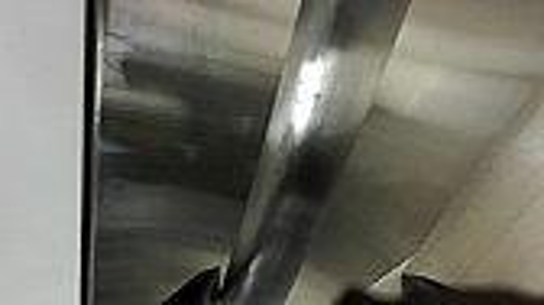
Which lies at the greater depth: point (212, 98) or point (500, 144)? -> point (500, 144)
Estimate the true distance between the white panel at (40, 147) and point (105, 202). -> around 4.7 centimeters
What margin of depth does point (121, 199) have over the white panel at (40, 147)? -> around 3.9 centimeters
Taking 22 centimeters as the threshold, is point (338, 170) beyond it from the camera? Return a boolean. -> false
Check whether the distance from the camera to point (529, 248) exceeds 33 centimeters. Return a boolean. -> true
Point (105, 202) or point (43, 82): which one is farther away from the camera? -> point (105, 202)
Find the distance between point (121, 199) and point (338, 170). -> around 12.5 centimeters
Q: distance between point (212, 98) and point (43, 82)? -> around 7.2 centimeters
